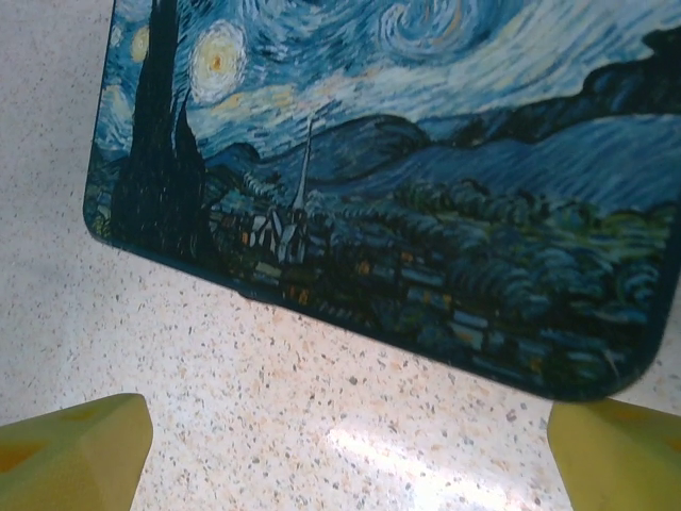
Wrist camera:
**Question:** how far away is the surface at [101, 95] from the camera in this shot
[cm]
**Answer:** 14.9 cm

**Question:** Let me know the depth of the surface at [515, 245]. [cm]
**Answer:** 7.5 cm

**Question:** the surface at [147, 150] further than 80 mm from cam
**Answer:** yes

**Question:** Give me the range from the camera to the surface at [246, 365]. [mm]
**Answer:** 207 mm

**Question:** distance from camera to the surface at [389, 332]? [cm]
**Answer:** 8.7 cm

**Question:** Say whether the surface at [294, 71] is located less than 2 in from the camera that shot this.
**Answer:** no

